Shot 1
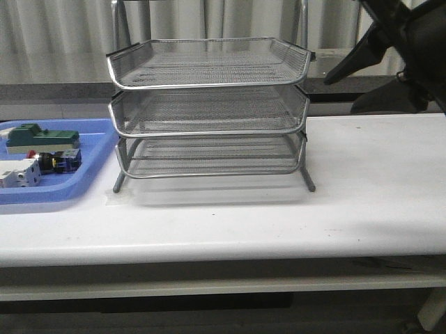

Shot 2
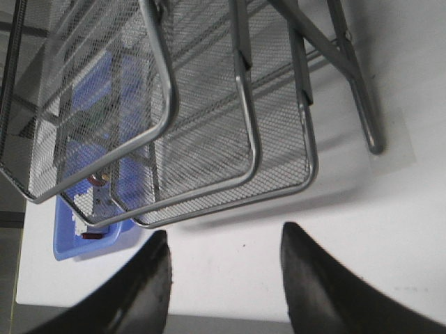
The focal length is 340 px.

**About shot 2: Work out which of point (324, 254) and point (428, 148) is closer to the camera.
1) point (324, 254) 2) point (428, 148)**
1

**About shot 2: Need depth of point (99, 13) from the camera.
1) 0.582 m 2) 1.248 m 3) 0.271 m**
3

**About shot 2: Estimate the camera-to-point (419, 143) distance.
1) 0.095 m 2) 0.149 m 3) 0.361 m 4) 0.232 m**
4

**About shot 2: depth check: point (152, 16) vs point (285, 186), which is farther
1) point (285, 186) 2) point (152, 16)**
1

